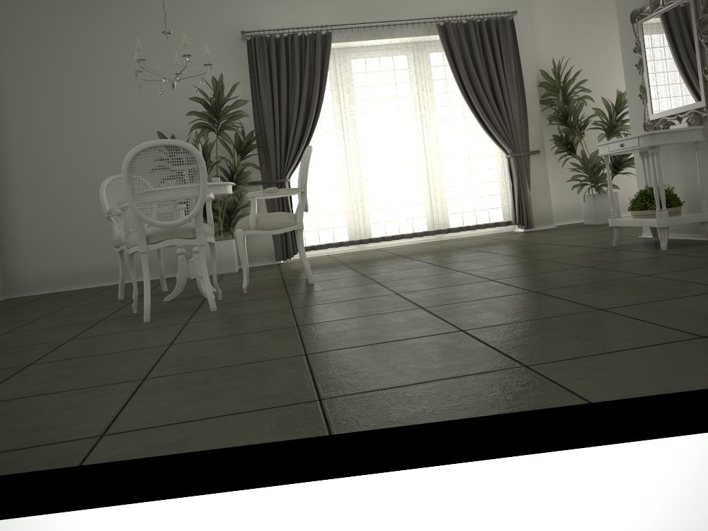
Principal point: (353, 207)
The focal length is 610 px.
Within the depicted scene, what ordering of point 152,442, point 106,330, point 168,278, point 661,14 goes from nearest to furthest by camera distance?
point 152,442, point 106,330, point 661,14, point 168,278

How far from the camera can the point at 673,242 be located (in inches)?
177

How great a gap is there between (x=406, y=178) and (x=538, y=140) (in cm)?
179

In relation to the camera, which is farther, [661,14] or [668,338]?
[661,14]

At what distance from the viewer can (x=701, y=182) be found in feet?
13.6

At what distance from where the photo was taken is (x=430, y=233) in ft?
23.9

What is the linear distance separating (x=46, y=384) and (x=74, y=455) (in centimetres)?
93

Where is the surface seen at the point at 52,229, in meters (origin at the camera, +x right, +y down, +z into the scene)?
(-3.33, 0.24, 6.74)

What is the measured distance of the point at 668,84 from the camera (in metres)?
4.53

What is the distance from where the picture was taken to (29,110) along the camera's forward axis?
6727 mm

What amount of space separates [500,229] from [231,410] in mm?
6422

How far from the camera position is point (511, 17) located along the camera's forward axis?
747cm

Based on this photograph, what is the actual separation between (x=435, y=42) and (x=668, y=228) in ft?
13.3

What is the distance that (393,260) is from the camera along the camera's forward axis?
572 centimetres

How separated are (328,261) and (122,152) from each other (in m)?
2.64

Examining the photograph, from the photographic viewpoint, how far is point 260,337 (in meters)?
2.74

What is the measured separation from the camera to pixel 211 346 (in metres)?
2.65

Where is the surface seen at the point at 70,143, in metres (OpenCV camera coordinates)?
(-3.15, -0.71, 6.78)

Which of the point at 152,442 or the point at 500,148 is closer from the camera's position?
the point at 152,442

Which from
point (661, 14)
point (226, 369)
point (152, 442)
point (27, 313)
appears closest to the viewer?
point (152, 442)

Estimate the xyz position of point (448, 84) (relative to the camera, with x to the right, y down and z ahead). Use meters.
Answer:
(1.14, -1.49, 7.39)

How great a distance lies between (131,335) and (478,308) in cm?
179

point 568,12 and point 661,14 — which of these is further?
point 568,12
